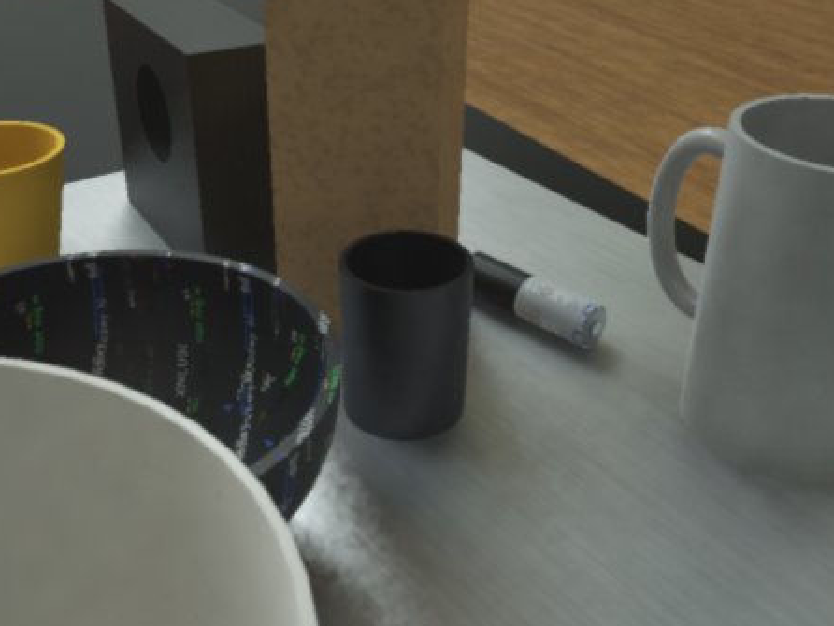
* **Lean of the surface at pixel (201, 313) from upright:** 15°
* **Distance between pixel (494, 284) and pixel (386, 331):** 4 in
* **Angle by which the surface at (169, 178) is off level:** 90°
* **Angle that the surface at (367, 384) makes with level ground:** 89°
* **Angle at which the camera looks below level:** 31°
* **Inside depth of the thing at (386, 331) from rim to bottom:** 2 in
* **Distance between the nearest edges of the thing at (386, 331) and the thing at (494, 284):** 2 in
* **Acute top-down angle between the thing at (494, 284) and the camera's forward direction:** 46°
